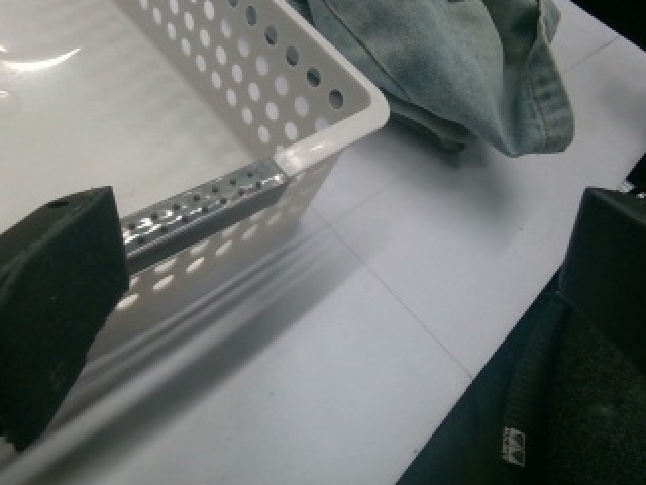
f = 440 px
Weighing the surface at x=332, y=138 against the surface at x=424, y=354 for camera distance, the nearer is the surface at x=332, y=138.
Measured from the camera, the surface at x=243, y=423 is 17.0 cm away.
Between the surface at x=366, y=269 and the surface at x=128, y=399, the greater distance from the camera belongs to the surface at x=366, y=269.
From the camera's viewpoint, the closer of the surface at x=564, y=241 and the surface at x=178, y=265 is the surface at x=178, y=265.
